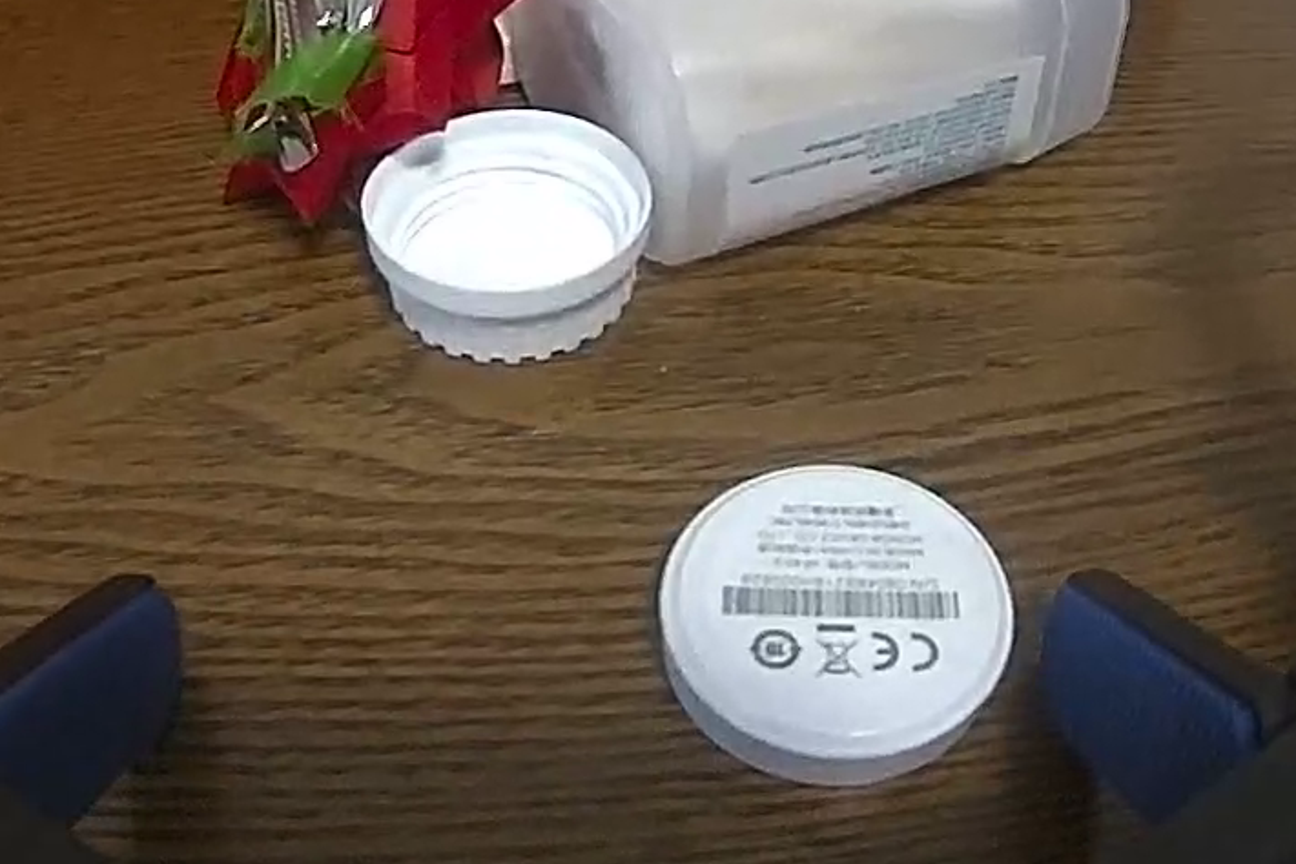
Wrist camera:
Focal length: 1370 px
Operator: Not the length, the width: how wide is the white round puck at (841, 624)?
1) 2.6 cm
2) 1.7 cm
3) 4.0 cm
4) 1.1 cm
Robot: 3
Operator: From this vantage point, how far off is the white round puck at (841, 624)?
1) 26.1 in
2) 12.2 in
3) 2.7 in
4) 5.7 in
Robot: 4
